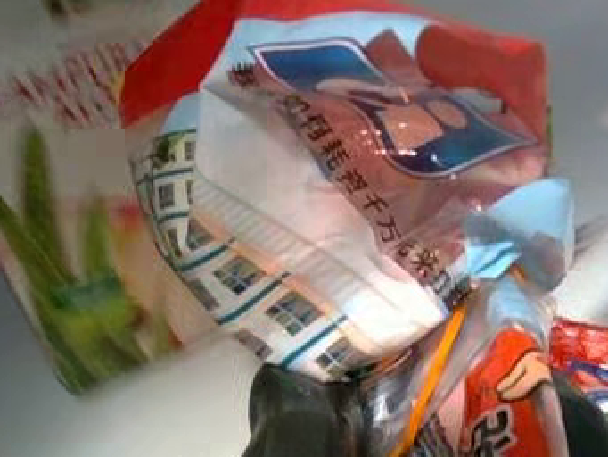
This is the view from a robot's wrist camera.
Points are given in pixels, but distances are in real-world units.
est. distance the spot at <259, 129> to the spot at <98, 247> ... 5.7 centimeters
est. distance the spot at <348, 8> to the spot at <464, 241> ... 3.1 centimeters
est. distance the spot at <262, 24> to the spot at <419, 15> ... 1.9 centimeters
